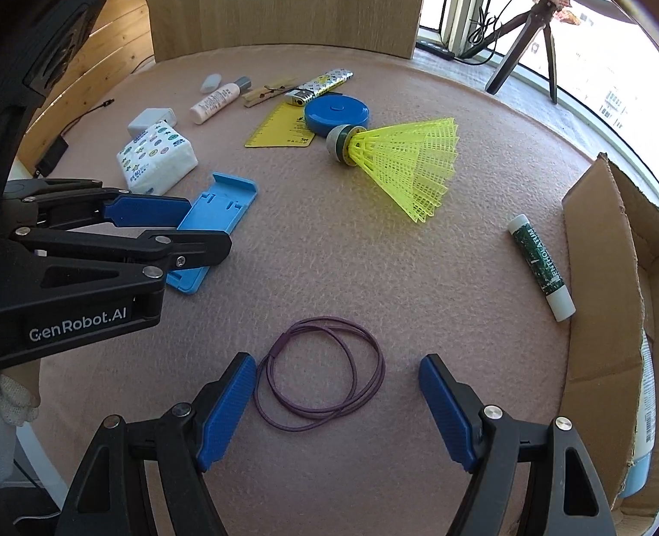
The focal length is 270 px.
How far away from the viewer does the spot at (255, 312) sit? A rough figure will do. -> Around 13 centimeters.
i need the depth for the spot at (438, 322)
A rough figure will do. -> Its depth is about 12 centimeters.
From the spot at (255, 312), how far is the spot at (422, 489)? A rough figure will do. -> It's about 12 centimeters.
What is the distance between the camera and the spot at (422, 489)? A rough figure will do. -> Roughly 9 centimeters from the viewpoint.
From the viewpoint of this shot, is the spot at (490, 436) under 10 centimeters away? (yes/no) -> yes
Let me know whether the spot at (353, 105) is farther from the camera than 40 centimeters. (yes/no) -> no
